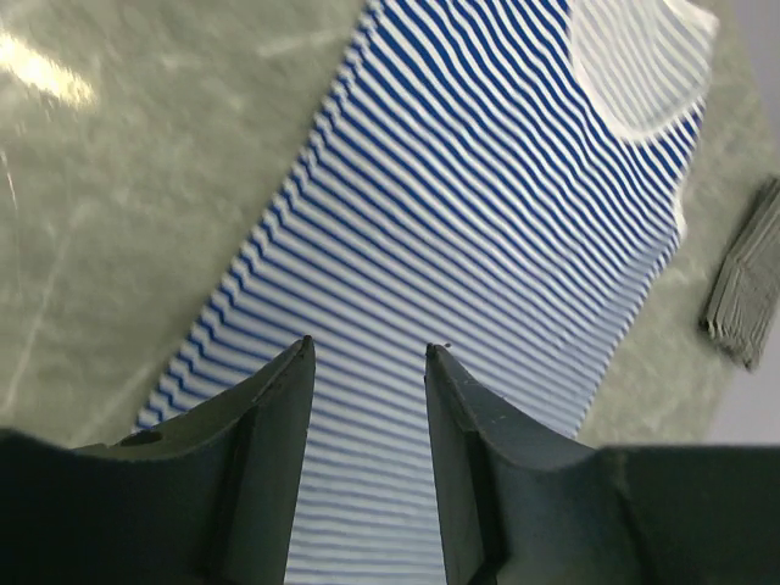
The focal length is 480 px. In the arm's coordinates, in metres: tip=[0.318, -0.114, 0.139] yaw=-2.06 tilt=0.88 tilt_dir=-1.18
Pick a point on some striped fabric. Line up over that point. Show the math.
Striped fabric: pixel (461, 204)
Spot straight below the gripper: (233, 282)
Gap right in the image ≈ 0.154 m
Gap up in the image ≈ 0.036 m
Image right, in the arm's axes = (cos(yaw), sin(yaw)) = (cos(-2.06), sin(-2.06)) = (-0.470, -0.883)
Image up, in the arm's axes = (-sin(yaw), cos(yaw)) = (0.883, -0.470)
Move = gap right × image right + gap up × image up = 0.154 × (-0.470, -0.883) + 0.036 × (0.883, -0.470) = (-0.041, -0.153) m
Target = tip + move = (0.318, -0.114) + (-0.041, -0.153) = (0.277, -0.267) m
Distance to move = √((-0.041)² + (-0.153)²) = 0.158 m
Lined up already (within 0.02 m)? 0.158 ≥ 0.02, so no
